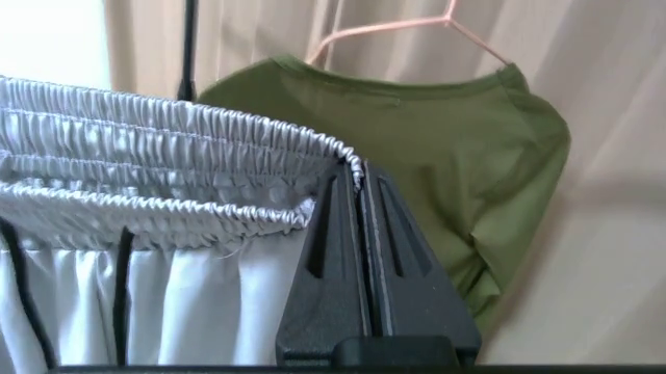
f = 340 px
Q1. Camera distance of the spot at pixel column 574, row 297 (cm)? Digits only.
A1. 47.0

Q2. What's the depth of the spot at pixel column 608, row 226 in this frame (cm)? Digits only.
A2. 41.8

Q3. Distance of the spot at pixel column 317, row 41 from the lens (cm)? Digits only.
A3. 55.6

Q4. Estimate the distance from the camera to the spot at pixel column 636, row 251. Measure in cm. Digits only.
A4. 41.0

Q5. What's the spatial distance between the spot at pixel column 317, row 41 and the spot at pixel column 608, row 226 (cm)? Digits only.
A5. 48.5

